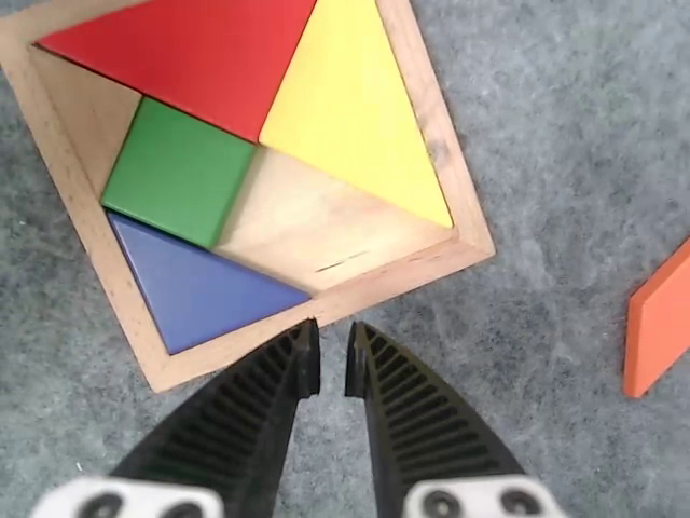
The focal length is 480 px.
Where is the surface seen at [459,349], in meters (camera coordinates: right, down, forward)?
(0.038, 0.032, 0.174)

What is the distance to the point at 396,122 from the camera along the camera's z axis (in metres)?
0.156

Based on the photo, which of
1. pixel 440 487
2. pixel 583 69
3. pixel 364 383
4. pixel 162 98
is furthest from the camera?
pixel 583 69

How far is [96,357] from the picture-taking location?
0.162 m

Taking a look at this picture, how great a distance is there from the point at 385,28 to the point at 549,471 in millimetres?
167

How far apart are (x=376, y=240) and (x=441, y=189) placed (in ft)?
0.089

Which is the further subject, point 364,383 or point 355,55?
point 355,55

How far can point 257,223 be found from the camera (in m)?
0.161

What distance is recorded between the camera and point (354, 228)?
6.47 inches

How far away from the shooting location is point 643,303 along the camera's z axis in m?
0.172

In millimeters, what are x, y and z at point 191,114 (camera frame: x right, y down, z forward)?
(-50, -44, 148)

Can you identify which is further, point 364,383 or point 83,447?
point 83,447

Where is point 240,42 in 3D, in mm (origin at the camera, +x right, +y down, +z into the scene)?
(-34, -65, 147)

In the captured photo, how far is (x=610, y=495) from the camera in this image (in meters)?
0.186

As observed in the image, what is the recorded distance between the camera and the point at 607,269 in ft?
0.579

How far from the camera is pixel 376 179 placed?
0.157 m

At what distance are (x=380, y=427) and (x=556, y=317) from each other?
108mm

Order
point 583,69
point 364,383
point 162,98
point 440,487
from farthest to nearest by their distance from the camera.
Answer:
point 583,69
point 162,98
point 364,383
point 440,487

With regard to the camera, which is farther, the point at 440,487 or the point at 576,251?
the point at 576,251

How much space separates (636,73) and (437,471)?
0.161 meters

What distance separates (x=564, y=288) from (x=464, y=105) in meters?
0.074

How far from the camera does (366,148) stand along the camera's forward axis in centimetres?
15.5

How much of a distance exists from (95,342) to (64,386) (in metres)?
0.018
